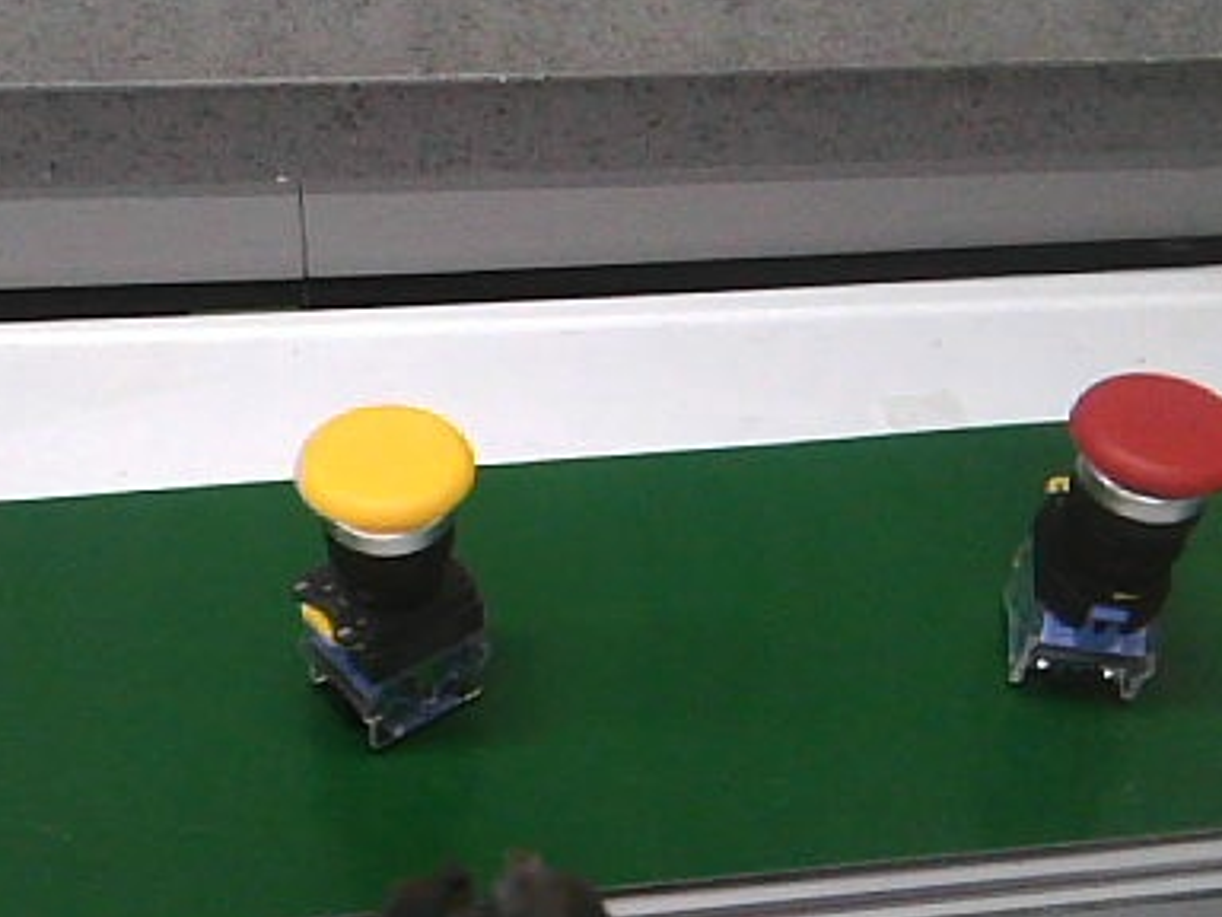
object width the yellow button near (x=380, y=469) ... 4 cm
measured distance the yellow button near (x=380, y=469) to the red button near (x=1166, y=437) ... 17 cm
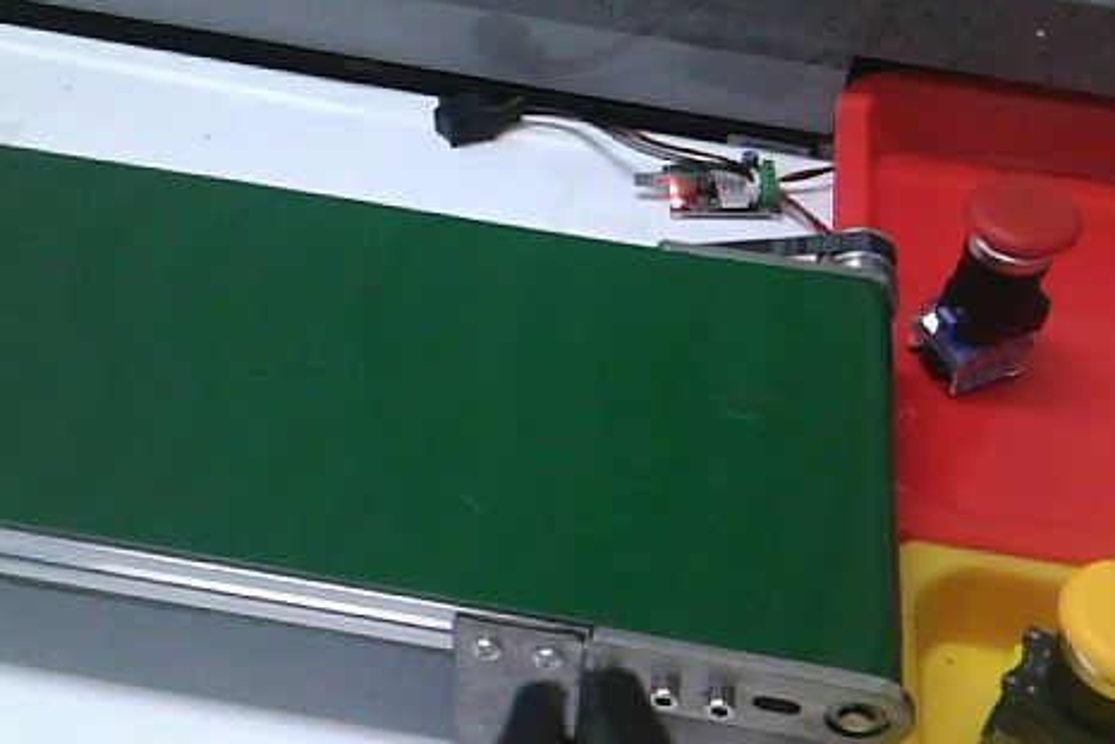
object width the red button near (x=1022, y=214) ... 4 cm
